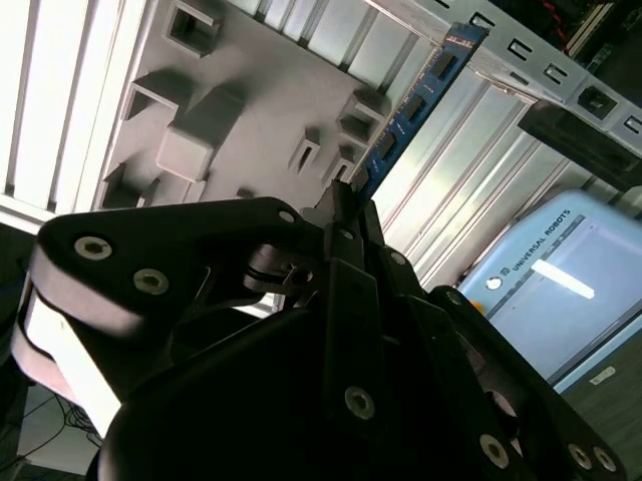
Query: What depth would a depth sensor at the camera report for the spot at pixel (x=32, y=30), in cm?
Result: 31.8
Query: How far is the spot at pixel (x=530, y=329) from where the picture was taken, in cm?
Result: 47.3
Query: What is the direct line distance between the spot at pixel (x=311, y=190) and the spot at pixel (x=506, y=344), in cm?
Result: 29.6
